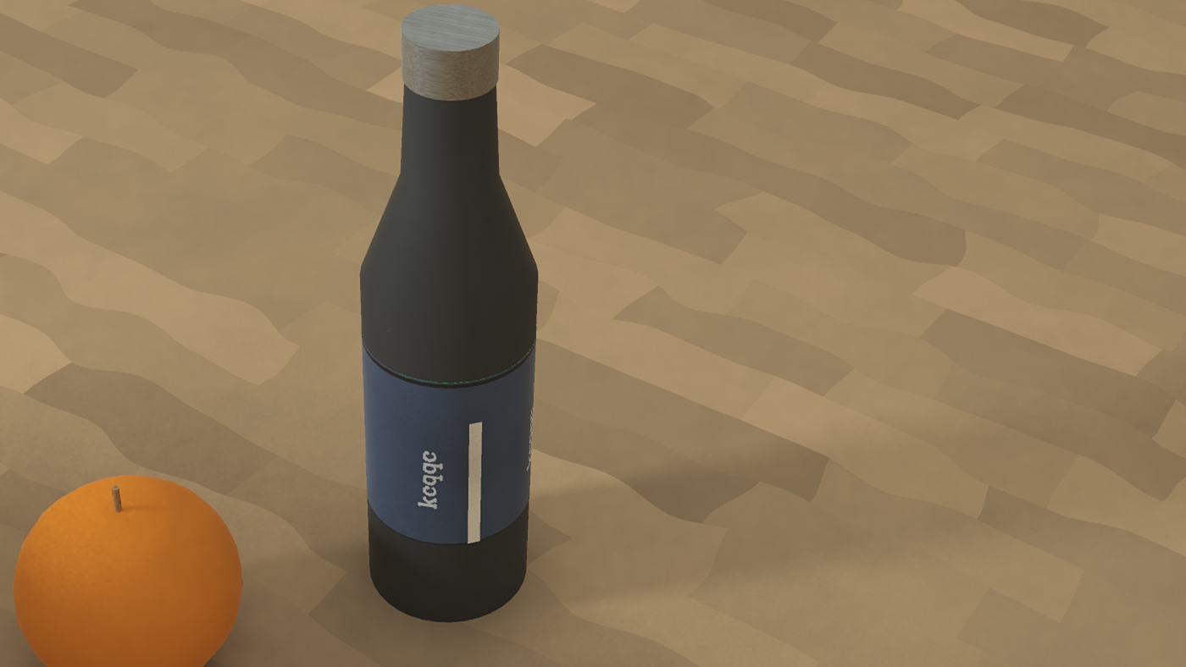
pixel (448, 465) camera distance = 62.3 cm
more remote of the bottle at (448, 339) and pixel (867, 419) = Pixel (867, 419)
est. distance the bottle at (448, 339) to pixel (867, 419) = 25.1 cm
3D distance between pixel (448, 465) and pixel (432, 589) = 6.2 cm
distance camera to pixel (432, 589) = 66.1 cm
pixel (523, 343) to pixel (217, 609) straight line = 13.7 cm
